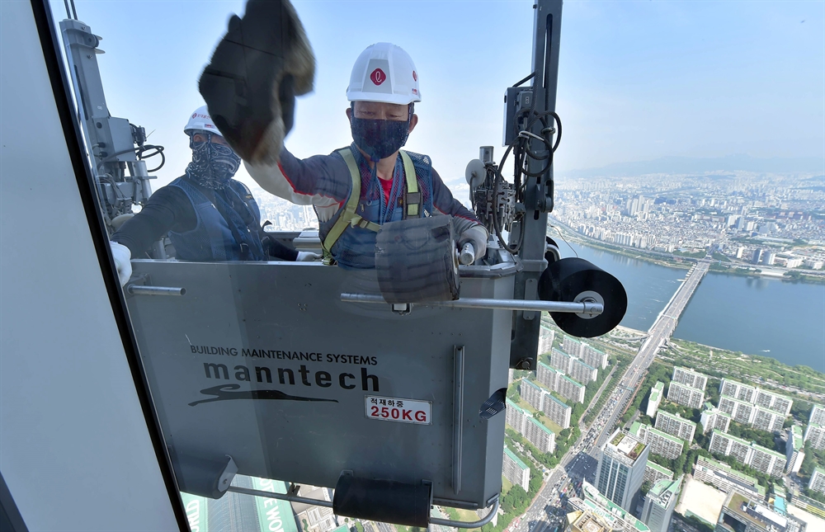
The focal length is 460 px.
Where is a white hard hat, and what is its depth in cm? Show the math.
Position in the image: (384, 76)
Endpoints: (350, 75), (417, 77)
Apparent size = √((417 - 350)² + (77 - 75)²) = 67 px
True size ≈ 20.5 cm
Distance from the camera = focal length × true size / apparent size = 460 × 20.5 / 67 = 140.7 cm
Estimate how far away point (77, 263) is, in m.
0.806
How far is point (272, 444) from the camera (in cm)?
158.1
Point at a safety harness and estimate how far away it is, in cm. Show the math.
Position in the image: (355, 197)
Endpoints: (322, 244), (414, 166)
Apparent size = √((414 - 322)² + (244 - 166)²) = 121 px
True size ≈ 39.3 cm
Distance from the camera = focal length × true size / apparent size = 460 × 39.3 / 121 = 149.4 cm
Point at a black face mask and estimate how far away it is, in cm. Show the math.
Position in the image: (379, 136)
Endpoints: (352, 134), (406, 138)
Apparent size = √((406 - 352)² + (138 - 134)²) = 54 px
True size ≈ 17.1 cm
Distance from the camera = focal length × true size / apparent size = 460 × 17.1 / 54 = 145.7 cm
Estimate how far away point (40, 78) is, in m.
0.748
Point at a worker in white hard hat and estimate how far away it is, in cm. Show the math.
Position in the image: (348, 169)
Endpoints: (224, 38), (477, 258)
Apparent size = √((477 - 224)² + (258 - 38)²) = 335 px
True size ≈ 101.8 cm
Distance from the camera = focal length × true size / apparent size = 460 × 101.8 / 335 = 139.8 cm
